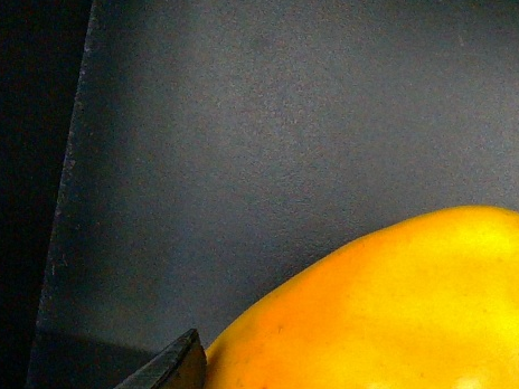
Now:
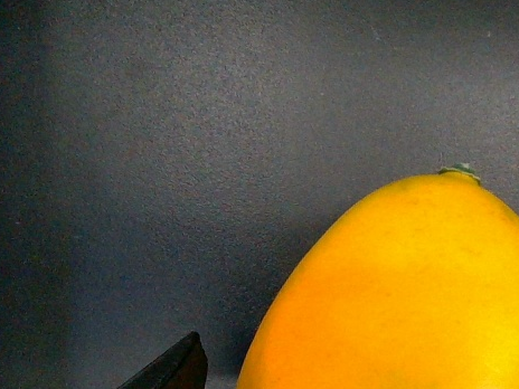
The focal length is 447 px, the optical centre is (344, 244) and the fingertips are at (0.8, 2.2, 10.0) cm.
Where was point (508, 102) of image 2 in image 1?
out of view
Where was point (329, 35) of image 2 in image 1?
[422, 35]
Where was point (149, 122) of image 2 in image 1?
[263, 89]
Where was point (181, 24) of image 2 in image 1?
[302, 12]
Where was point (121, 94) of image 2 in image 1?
[243, 63]
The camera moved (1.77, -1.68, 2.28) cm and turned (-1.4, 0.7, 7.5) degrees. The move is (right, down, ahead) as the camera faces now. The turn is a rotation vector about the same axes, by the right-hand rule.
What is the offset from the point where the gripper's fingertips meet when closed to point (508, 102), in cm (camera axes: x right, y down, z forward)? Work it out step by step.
Match in image 1: out of view, so can't triangulate
Estimated depth ≈ 11.2 cm
Right of the camera = (x − centre x) × depth ÷ focal length = (508 − 344) × 11.2 ÷ 447 = 4.1 cm
Down from the camera = (y − centre y) × depth ÷ focal length = (102 − 244) × 11.2 ÷ 447 = -3.6 cm
From the fingertips = (right, down, depth) − fingertips = (4.1, -3.6, 11.2) − (0.8, 2.2, 10.0) = (3.3, -5.8, 1.2) cm
Would the fingertips close on that exact spot? no
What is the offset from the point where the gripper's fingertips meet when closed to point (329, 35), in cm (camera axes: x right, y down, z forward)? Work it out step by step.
Match in image 1: (422, 35)
Lens distortion: small
Corrected for the turn = (422, 35) rotated by (1.4, -0.7, -7.5) degrees = (388, 14)
Parallax in x = 388 − 329 = 59 px
Pixels from centre = 388 − 344 = 44 px
Depth = (focal length × move right − pixels from centre × move ahead) ÷ parallax = (447 × 1.77 − 44 × 2.28) ÷ 59 = (791.19 − 100.32) ÷ 59 = 690.87 ÷ 59 = 11.7 cm
Right of the camera = (x − centre x) × depth ÷ focal length = (329 − 344) × 11.7 ÷ 447 = -0.4 cm
Down from the camera = (y − centre y) × depth ÷ focal length = (35 − 244) × 11.7 ÷ 447 = -5.5 cm
From the fingertips = (right, down, depth) − fingertips = (-0.4, -5.5, 11.7) − (0.8, 2.2, 10.0) = (-1.2, -7.7, 1.7) cm
Would the fingertips close on that exact spot? no
